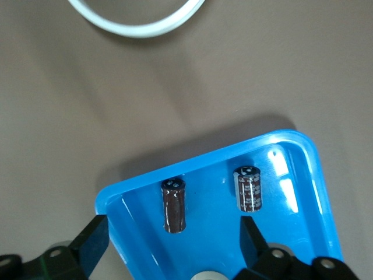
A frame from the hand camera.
Looking down the gripper's axis, the fingertips are behind the capacitors at 173,205 by 4 inches.
